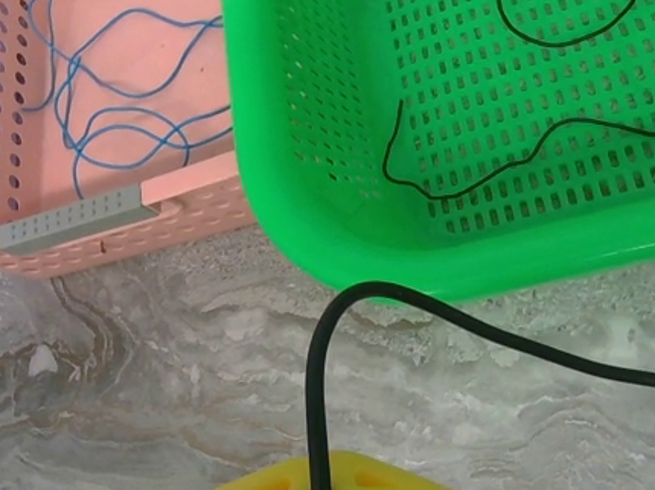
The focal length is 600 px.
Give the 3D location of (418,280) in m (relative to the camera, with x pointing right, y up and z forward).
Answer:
(0.026, -0.011, 0.175)

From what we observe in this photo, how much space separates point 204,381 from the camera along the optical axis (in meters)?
0.299

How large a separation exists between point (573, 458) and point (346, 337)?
0.353 ft

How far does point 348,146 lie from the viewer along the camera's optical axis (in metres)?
0.261

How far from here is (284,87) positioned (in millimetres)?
223

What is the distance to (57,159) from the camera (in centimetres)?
37.6

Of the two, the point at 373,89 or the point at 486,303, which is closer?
the point at 486,303

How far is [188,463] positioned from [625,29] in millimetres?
288

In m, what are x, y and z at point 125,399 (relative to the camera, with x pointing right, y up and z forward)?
(-0.108, -0.083, 0.312)

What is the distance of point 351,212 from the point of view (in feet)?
0.761

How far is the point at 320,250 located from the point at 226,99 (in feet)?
0.600

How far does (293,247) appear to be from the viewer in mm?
192

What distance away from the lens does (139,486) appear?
29.5 centimetres

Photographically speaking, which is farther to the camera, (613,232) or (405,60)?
(405,60)

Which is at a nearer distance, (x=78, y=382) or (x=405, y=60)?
(x=405, y=60)

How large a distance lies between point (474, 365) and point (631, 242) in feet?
0.369

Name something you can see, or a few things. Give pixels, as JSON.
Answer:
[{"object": "blue cable", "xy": [137, 134]}]

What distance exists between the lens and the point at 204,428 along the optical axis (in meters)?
0.292
